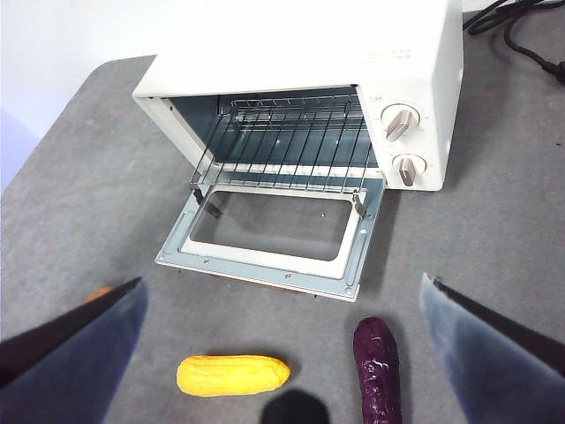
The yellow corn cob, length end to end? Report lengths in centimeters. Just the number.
12.9
